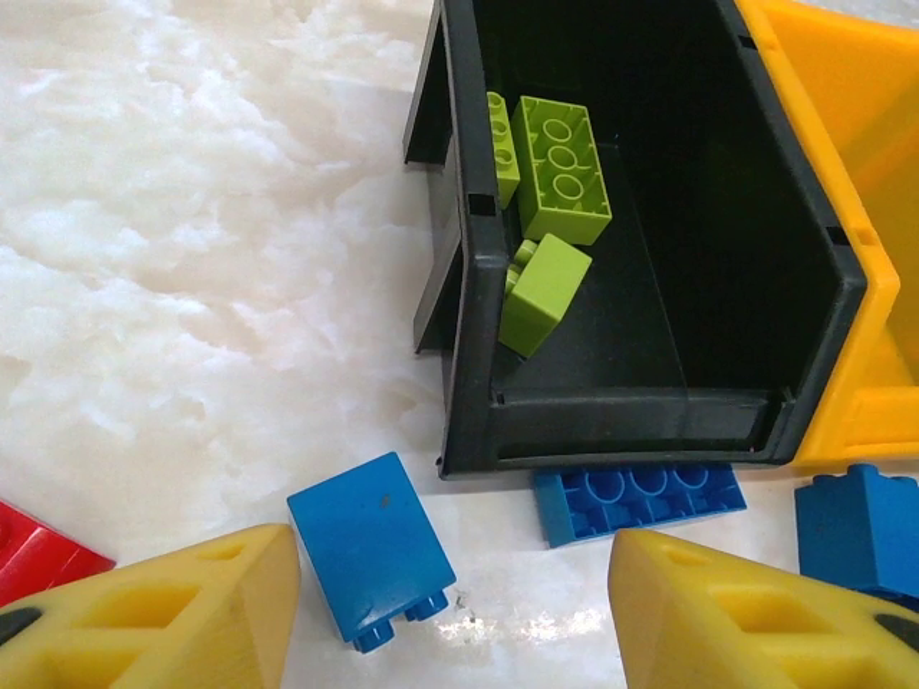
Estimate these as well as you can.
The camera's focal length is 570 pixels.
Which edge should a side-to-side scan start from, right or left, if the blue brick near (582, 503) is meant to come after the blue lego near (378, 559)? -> left
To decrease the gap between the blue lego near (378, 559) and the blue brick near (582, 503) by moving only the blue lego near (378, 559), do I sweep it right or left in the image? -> right
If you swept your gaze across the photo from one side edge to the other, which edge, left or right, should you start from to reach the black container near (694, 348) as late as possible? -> left
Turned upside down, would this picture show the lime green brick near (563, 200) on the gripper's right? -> no
